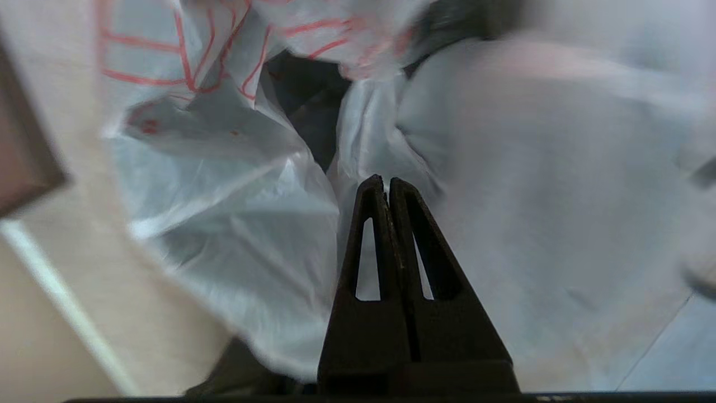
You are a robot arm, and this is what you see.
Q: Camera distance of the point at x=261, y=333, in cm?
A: Around 19.0 centimeters.
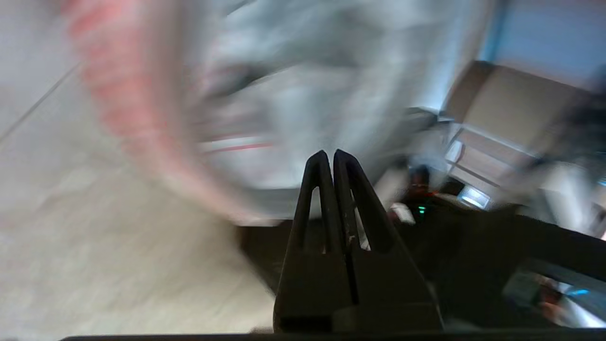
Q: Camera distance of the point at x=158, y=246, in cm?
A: Around 55.5 centimeters.
